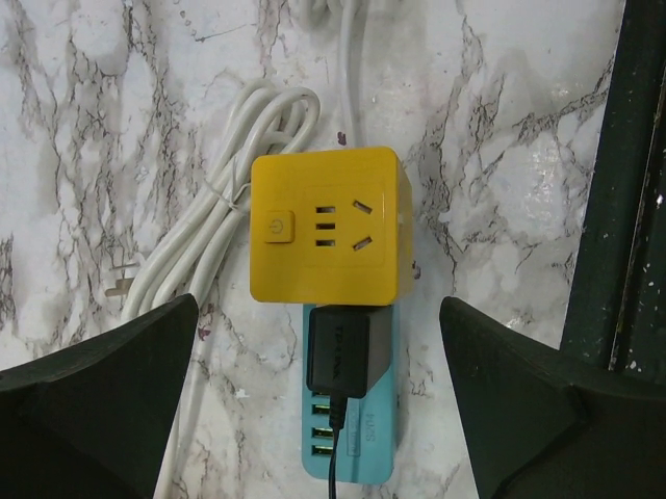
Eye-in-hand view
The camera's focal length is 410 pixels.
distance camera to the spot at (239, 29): 26.5 cm
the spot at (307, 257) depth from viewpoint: 15.7 cm
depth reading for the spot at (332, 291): 15.4 cm
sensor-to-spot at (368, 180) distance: 15.3 cm
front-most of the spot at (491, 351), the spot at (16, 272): the spot at (491, 351)
